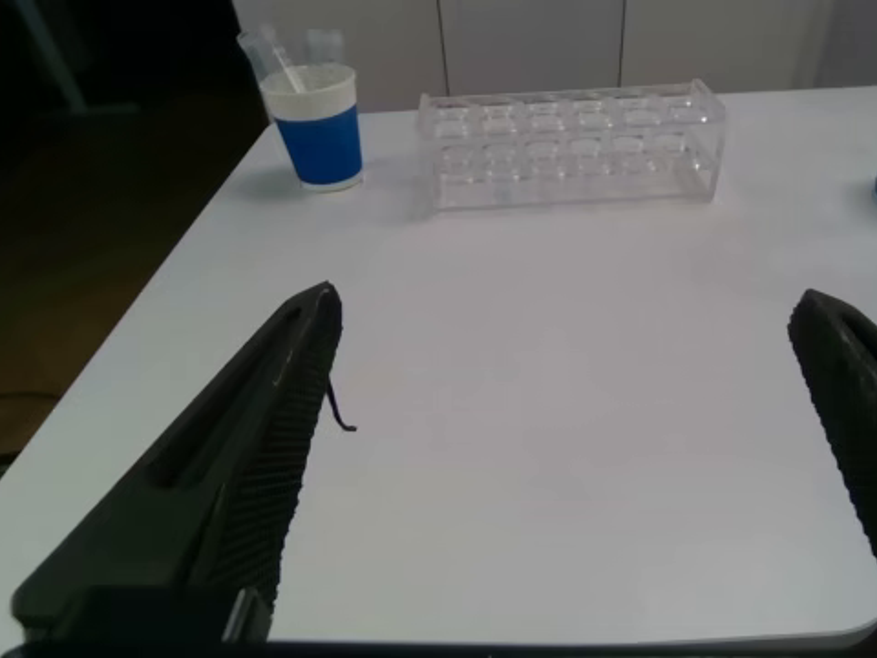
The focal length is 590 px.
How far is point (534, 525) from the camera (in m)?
0.270
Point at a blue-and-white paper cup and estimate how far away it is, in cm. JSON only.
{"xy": [315, 112], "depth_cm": 47.4}
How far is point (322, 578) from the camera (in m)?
0.256
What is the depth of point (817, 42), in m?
1.054
